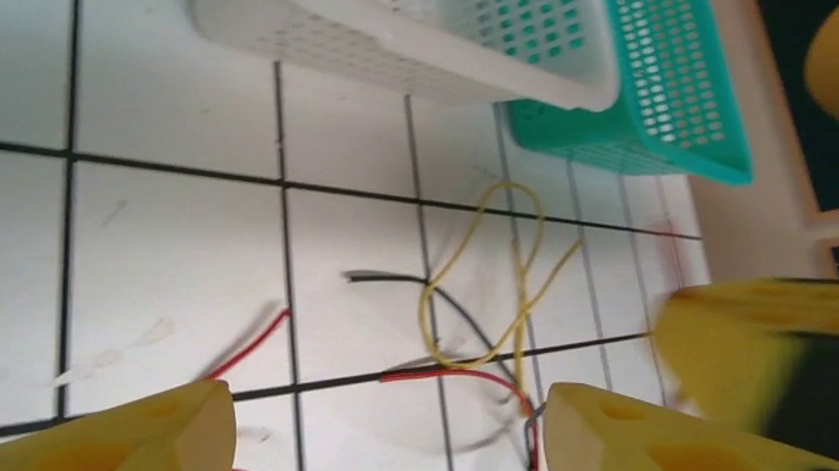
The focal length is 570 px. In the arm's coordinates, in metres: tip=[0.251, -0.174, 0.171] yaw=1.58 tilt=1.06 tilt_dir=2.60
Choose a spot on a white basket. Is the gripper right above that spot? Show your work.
White basket: at (505, 0)
Where the gripper would land: (75, 415)
Error right in the picture ~ 0.206 m
Error up in the picture ~ 0.269 m
Picture right, in the arm's axes = (cos(yaw), sin(yaw)) = (cos(1.58), sin(1.58)) = (-0.009, 1.000)
Picture up, in the arm's axes = (-sin(yaw), cos(yaw)) = (-1.000, -0.009)
Move = error right * picture right + error up * picture up = 0.206 * (-0.009, 1.000) + 0.269 * (-1.000, -0.009) = (-0.271, 0.204) m
New position = tip + move = (0.251, -0.174) + (-0.271, 0.204) = (-0.020, 0.030) m
Length of the move = sqrt((-0.271)**2 + 0.204**2) = 0.339 m
Lined up (within 0.02 m)? 0.339 >= 0.02, so no
